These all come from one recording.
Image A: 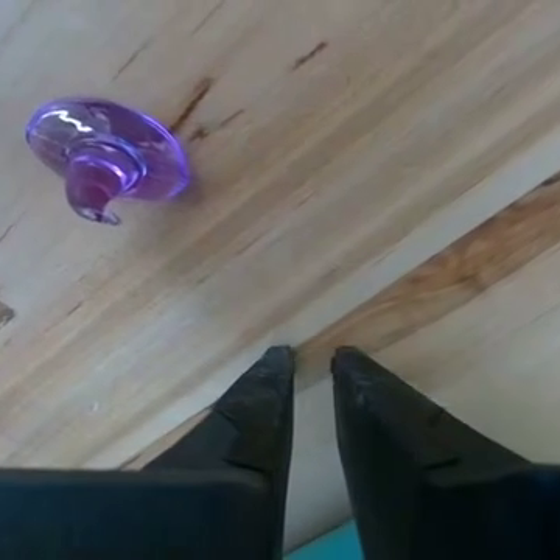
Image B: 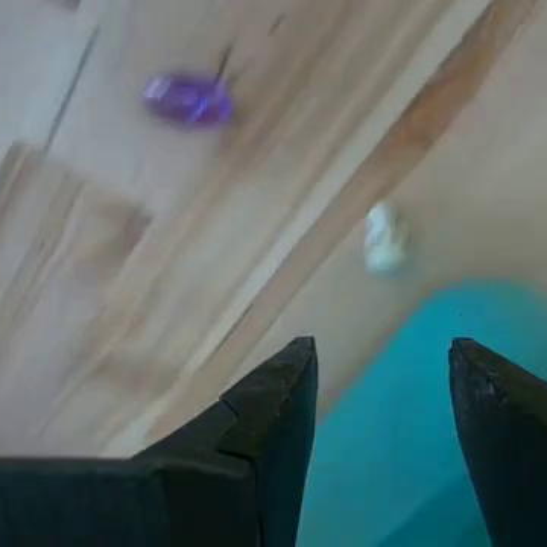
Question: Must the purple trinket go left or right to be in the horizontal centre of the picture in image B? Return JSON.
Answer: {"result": "right"}

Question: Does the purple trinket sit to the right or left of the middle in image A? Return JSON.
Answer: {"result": "left"}

